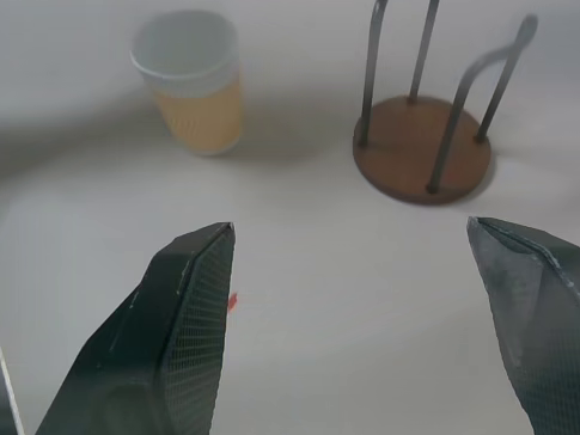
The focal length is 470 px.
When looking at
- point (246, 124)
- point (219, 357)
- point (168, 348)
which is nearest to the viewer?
point (168, 348)

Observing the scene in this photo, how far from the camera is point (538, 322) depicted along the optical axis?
0.241 ft

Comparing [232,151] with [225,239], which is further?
[232,151]

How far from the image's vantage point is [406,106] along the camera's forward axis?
371 millimetres

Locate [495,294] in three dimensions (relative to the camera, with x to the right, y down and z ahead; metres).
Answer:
(0.039, 0.015, 0.089)

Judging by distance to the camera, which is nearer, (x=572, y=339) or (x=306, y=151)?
(x=572, y=339)

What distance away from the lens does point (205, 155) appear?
359 mm

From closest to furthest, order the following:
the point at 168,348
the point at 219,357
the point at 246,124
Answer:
1. the point at 168,348
2. the point at 219,357
3. the point at 246,124

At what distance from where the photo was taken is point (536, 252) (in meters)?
0.07

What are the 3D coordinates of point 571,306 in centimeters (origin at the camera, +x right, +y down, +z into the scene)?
(4.0, 1.3, 6.6)

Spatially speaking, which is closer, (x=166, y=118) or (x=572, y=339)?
(x=572, y=339)

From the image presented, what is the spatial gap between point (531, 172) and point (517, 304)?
30.0cm

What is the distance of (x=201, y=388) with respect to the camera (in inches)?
2.97

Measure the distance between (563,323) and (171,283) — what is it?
58 mm

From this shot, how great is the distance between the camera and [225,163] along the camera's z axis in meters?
0.35

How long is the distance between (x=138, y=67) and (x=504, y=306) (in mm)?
279

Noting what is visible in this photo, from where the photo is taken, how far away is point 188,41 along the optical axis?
0.32 meters

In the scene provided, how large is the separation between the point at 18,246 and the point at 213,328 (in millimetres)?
300

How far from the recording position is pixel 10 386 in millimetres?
285

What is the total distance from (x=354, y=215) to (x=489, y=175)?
4.21 inches

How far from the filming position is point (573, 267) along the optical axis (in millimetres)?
70

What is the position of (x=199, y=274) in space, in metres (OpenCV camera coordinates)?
(-0.014, 0.009, 0.077)

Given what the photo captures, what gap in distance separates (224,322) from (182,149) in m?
0.29
